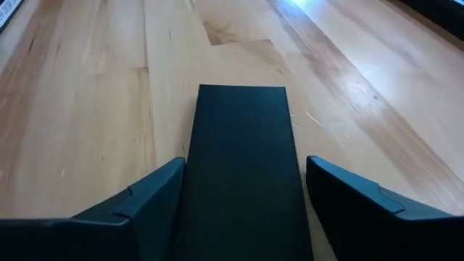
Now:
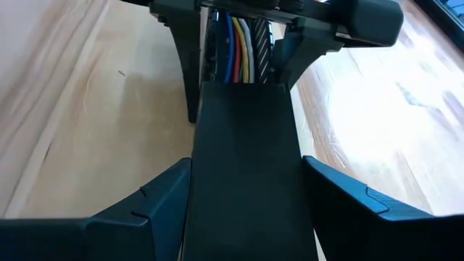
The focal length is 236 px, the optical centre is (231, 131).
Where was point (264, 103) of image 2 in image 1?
moved
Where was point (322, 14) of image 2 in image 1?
moved
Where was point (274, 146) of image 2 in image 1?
moved
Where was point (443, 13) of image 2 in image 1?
out of view
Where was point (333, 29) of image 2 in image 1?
moved
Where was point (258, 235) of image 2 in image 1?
moved
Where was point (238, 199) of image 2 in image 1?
moved
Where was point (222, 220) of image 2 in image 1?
moved
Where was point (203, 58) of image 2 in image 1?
moved
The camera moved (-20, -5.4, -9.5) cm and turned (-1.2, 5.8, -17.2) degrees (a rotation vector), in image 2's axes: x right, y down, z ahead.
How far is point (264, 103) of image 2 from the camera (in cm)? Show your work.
Same point in image 1: it moved, so can't triangulate
Estimated depth ≈ 11.4 cm
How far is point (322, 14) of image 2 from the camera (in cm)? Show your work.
Same point in image 1: it moved, so can't triangulate
Estimated depth ≈ 14.5 cm
